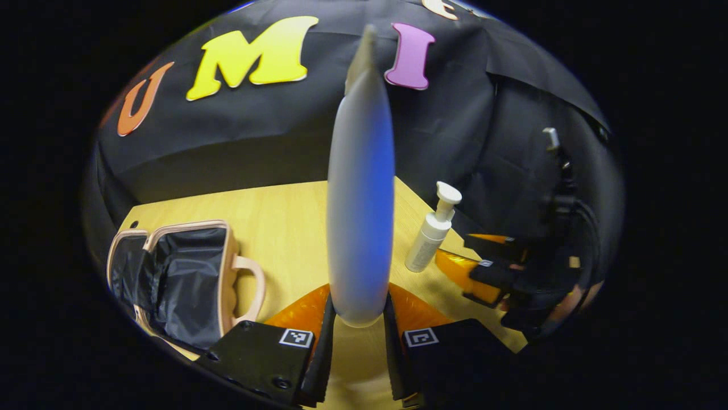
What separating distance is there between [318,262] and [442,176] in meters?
0.615

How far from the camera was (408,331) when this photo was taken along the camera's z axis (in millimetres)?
65

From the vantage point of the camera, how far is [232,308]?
0.530 feet

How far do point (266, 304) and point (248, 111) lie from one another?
0.461m

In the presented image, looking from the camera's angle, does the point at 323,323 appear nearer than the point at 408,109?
Yes

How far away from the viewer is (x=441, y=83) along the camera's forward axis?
41.1cm

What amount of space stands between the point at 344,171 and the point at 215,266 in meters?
0.312

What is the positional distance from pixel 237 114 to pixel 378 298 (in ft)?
1.630

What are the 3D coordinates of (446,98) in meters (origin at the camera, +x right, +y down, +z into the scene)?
(0.280, -0.413, 0.452)

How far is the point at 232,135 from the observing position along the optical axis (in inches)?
13.08

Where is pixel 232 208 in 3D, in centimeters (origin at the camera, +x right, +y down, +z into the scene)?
(-33.4, 0.5, 37.4)

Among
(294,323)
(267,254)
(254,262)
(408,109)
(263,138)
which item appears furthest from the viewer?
(408,109)

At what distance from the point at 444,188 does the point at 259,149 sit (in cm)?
43.6

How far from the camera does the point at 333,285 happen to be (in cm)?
8.9

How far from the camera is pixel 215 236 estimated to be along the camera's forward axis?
23.7cm

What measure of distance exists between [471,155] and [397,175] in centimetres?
32.9

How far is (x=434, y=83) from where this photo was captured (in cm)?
40.9

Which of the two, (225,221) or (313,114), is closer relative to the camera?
(225,221)

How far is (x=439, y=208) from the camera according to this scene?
0.765ft

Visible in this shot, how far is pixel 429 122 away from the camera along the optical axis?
1.652 feet

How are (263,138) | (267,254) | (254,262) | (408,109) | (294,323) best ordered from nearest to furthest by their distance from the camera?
(294,323), (254,262), (267,254), (263,138), (408,109)

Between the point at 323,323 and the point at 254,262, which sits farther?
the point at 254,262

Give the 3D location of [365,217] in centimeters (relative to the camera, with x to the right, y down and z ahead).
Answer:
(0.1, 0.5, 7.0)
